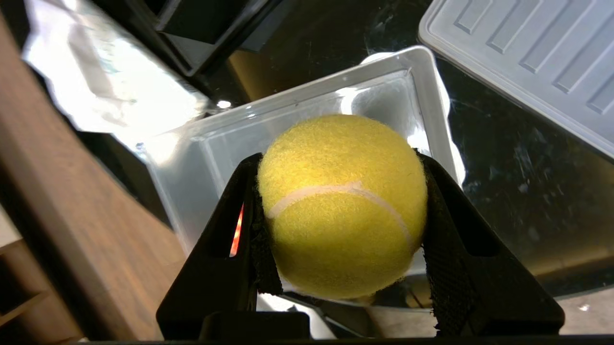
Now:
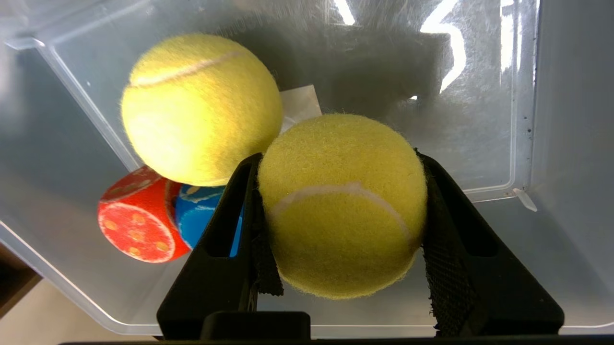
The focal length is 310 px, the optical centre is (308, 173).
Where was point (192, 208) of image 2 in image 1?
hidden
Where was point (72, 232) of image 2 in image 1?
[196, 231]
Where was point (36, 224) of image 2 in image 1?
[185, 221]
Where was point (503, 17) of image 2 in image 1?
[415, 129]
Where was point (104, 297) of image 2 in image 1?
hidden
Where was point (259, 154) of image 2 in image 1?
on the gripper
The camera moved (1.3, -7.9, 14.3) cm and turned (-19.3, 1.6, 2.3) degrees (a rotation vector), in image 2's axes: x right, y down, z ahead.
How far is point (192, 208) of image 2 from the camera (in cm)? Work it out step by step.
In image 1: hidden, so can't triangulate
Depth by eye ~ 15.0 cm
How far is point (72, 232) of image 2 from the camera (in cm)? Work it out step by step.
In image 1: (196, 231)
Lens distortion: small
Corrected for the turn = (196, 231) rotated by (19.3, -1.6, -2.3) degrees = (187, 130)
Parallax in x = 187 - 72 = 115 px
Pixels from centre = 187 - 308 = -121 px
Depth = (focal length * move right - pixels from centre * move ahead) / parallax = (310 * 1.3 - (-121) * 14.3) / 115 = (403 - (-1730.3)) / 115 = 2133.3 / 115 = 18.6 cm
